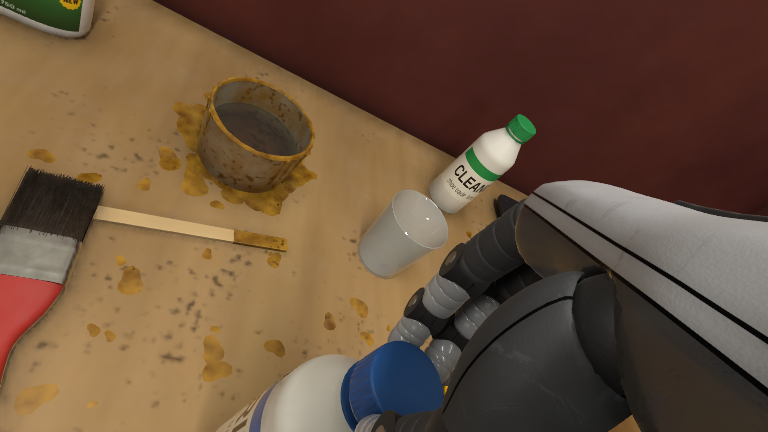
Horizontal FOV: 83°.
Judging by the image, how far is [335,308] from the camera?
0.445 m

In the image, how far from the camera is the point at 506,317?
87 millimetres

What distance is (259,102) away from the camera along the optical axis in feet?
1.613

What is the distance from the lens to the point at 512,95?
26.38 inches

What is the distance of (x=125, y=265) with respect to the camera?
35.2 cm

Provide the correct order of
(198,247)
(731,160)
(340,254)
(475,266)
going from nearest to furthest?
(475,266)
(198,247)
(340,254)
(731,160)

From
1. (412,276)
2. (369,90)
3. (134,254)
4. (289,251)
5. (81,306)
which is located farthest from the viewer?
(369,90)

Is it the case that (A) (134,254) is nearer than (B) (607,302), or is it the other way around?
(B) (607,302)

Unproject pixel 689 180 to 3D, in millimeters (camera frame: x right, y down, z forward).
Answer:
(582, -68, 825)

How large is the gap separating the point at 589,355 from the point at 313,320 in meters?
0.370

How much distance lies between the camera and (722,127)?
0.727m

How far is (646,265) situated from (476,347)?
0.121ft

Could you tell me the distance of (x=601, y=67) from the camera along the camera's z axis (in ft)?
2.085

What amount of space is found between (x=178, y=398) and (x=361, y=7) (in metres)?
0.487

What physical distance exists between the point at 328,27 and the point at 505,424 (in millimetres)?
586

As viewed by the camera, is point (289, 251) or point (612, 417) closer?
point (612, 417)

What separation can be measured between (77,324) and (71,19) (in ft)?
1.002

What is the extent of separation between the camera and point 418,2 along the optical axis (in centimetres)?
55.8

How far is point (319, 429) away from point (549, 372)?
0.399ft

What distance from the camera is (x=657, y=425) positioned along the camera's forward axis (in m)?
0.062

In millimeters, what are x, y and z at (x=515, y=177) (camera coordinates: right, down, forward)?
(246, -72, 810)

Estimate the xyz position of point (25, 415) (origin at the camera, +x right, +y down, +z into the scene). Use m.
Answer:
(-0.223, 0.124, 0.270)

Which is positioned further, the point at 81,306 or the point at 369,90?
the point at 369,90
